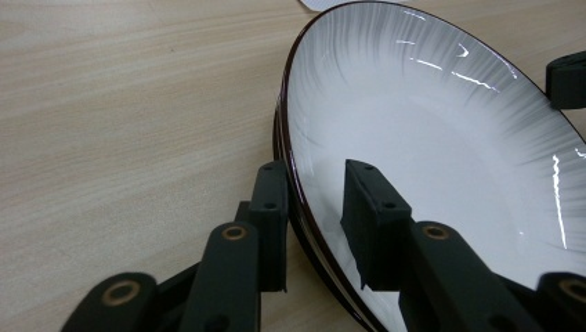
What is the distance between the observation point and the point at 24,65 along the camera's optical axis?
0.463ft

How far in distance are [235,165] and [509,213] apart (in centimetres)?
16.7

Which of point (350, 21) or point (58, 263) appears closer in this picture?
point (58, 263)

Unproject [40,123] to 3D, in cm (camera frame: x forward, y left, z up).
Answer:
(13.2, 11.2, 1.9)

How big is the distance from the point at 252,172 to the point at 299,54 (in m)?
0.06

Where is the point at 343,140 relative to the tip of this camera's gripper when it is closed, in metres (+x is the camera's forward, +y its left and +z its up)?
(0.042, -0.017, 0.021)

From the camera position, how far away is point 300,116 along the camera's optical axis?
0.14 meters

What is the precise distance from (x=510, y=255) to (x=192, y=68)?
0.690 feet

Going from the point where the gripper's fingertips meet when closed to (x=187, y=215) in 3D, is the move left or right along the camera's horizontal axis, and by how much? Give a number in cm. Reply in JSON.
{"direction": "left", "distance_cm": 5.7}

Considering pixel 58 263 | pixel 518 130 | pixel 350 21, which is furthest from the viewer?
pixel 518 130

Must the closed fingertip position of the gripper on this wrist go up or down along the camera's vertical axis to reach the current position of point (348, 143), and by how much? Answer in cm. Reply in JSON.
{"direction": "up", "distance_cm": 2.0}

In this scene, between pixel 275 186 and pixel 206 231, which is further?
pixel 206 231

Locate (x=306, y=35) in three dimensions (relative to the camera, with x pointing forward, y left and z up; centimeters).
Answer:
(13.0, -0.6, 5.7)

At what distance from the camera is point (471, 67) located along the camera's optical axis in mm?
184

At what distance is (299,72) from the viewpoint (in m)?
0.13

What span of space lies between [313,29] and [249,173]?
2.92 inches

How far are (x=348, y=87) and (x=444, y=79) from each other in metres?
0.07

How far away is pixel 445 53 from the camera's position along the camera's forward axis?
7.16 inches

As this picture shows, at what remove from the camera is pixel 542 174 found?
18.0 cm

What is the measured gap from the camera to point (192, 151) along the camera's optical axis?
0.15m

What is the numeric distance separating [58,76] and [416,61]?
194 millimetres

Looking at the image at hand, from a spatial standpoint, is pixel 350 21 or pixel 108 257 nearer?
pixel 108 257

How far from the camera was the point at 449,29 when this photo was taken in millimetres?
176

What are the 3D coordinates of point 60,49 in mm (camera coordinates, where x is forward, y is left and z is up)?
(150, 117, 59)

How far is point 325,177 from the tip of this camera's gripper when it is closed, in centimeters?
2.2

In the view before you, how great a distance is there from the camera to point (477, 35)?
275 millimetres

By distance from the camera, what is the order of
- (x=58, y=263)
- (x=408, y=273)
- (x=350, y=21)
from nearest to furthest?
(x=408, y=273)
(x=58, y=263)
(x=350, y=21)
